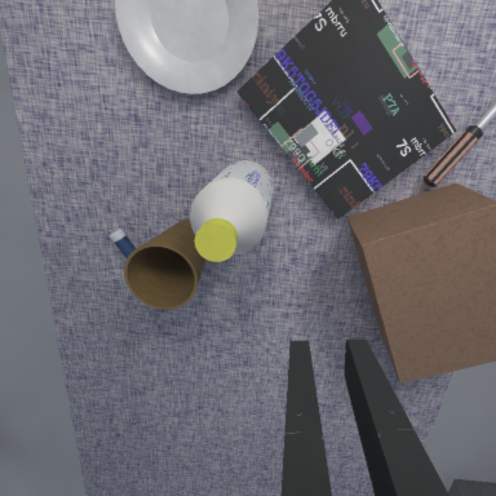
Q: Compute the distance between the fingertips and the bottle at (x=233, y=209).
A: 17.3 cm
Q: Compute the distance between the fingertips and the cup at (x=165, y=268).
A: 32.5 cm
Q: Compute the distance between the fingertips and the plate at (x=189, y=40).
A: 36.2 cm
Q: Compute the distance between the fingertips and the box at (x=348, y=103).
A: 30.7 cm
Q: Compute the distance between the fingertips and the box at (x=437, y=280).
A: 27.5 cm
